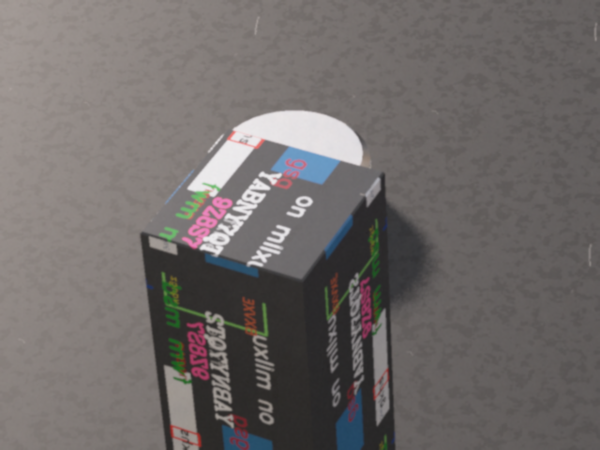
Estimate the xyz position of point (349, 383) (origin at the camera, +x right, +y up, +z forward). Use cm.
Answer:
(2.1, -6.7, 107.1)

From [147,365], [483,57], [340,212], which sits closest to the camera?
[340,212]

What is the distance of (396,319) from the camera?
4.189 feet

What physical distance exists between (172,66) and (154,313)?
0.423m

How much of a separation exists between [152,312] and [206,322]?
2.7cm

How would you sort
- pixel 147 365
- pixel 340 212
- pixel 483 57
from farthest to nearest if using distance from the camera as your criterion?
1. pixel 483 57
2. pixel 147 365
3. pixel 340 212

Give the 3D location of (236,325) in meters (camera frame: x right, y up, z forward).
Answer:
(-0.026, -0.041, 1.029)

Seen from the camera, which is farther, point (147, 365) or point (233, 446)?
point (147, 365)

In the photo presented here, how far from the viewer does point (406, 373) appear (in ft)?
4.088

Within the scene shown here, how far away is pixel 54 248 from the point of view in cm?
133.3

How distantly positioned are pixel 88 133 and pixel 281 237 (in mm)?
412

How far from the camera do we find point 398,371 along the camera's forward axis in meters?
1.247

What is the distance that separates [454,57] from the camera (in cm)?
144.4

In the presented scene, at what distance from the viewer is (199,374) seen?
3.475ft

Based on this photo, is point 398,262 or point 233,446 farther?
point 398,262

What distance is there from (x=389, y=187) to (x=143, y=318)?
0.161 meters

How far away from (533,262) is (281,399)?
29.5cm

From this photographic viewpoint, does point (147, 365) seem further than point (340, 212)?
Yes

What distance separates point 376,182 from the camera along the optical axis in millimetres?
1039

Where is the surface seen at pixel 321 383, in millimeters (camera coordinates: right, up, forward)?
(9, -66, 1042)

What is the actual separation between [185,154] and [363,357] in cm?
33.7

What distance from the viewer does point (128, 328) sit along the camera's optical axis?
1282mm

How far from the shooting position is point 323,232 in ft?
3.331
